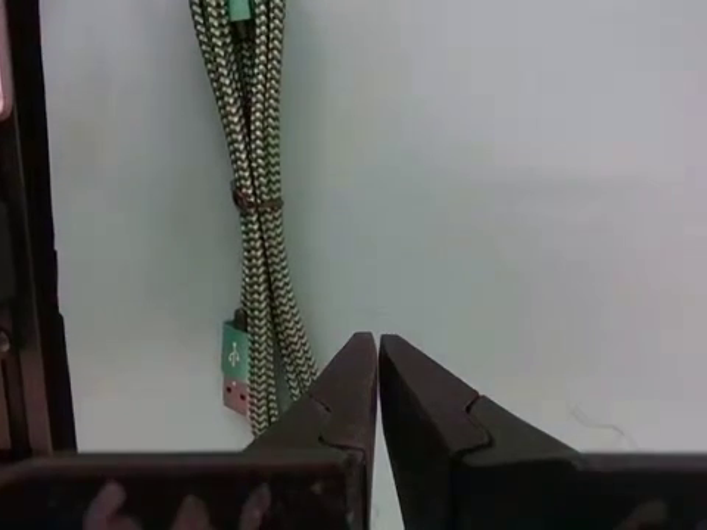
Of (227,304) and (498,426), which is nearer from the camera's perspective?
(498,426)

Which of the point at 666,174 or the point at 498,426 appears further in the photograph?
the point at 666,174

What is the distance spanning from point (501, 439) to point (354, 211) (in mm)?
106

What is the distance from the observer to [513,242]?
16.4 cm

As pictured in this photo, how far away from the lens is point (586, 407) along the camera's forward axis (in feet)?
0.596

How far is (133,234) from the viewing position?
6.06 inches

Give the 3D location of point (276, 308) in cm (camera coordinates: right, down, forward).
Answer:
(-2.6, 1.4, 15.6)

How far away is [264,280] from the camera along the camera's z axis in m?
0.152

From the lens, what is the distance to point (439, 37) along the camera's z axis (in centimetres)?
14.6

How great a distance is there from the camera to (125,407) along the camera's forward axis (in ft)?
0.554

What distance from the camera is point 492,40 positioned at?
14.8 centimetres

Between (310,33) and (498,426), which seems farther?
(310,33)

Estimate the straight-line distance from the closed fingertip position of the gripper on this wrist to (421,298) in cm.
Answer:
6.0

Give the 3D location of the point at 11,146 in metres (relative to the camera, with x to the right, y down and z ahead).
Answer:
(-0.099, -0.034, 0.132)

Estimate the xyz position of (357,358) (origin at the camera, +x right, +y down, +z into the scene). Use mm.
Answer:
(1, 18, 90)

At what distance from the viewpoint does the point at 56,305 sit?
0.156 metres

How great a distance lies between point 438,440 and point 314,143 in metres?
0.109

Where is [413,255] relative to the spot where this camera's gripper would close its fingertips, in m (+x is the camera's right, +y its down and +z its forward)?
(0.014, -0.023, 0.053)

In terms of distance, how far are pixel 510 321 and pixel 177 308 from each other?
11.7cm

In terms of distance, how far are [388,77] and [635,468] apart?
0.441 feet

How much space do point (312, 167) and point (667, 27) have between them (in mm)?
118

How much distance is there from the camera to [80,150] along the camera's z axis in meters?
0.146

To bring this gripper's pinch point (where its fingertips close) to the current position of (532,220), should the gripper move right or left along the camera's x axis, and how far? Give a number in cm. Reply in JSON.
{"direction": "right", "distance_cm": 5.4}

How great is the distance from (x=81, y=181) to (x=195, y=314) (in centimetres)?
5.6

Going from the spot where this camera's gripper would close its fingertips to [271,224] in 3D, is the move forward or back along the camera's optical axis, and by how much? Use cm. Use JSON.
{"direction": "forward", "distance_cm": 3.9}
